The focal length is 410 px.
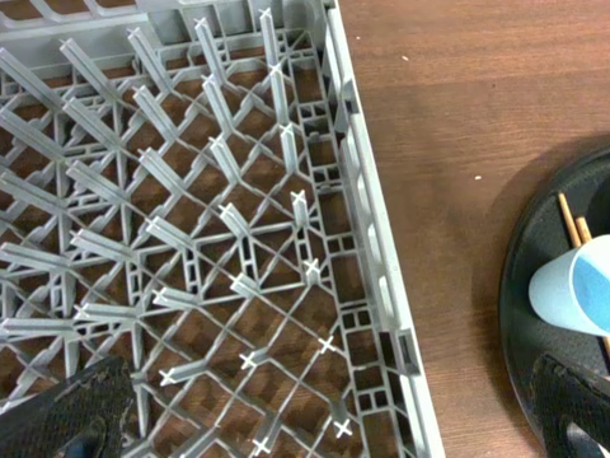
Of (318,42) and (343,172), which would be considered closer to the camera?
(343,172)

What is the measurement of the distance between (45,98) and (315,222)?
0.28 m

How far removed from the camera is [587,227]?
378 mm

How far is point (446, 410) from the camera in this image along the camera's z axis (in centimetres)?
34.9

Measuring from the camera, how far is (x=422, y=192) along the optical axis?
15.65 inches

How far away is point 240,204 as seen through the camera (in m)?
0.39

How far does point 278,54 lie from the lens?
1.373 ft

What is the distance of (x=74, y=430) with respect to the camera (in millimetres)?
79

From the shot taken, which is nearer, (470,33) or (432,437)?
(432,437)

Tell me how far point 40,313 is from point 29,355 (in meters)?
0.04

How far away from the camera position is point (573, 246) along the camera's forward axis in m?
0.37

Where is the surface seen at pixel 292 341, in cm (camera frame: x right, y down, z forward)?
(-1.0, 9.7, 35.8)

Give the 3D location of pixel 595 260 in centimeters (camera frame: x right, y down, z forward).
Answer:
(24.0, 2.6, 32.1)

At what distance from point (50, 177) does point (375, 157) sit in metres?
0.31

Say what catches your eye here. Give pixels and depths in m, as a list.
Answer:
- rack [365, 218]: 0.320 m

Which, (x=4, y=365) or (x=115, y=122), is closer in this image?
(x=4, y=365)

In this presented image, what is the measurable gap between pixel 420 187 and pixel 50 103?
363 millimetres

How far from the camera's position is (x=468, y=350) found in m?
0.36
